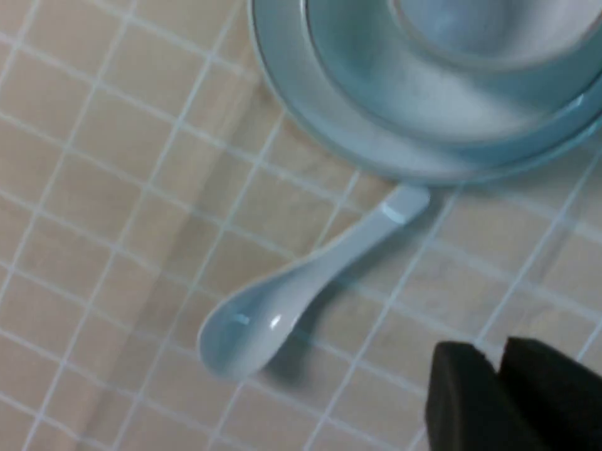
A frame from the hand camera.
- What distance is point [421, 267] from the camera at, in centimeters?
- Somewhere near 29.0 cm.
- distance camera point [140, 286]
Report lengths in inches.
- About 12.0 in from the camera.
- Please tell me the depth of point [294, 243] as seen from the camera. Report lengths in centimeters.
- Estimated at 29.4 cm.
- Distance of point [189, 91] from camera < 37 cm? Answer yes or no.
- Yes
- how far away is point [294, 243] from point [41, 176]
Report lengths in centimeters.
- 14.0 cm
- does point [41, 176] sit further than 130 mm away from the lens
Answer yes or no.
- Yes
